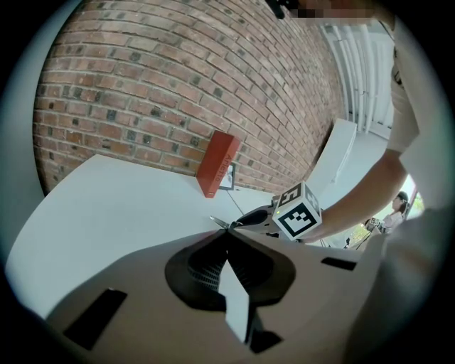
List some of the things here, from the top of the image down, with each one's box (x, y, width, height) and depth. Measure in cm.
red book: [196, 131, 44, 67], 38.2 cm
small picture frame: [218, 163, 18, 28], 56.6 cm

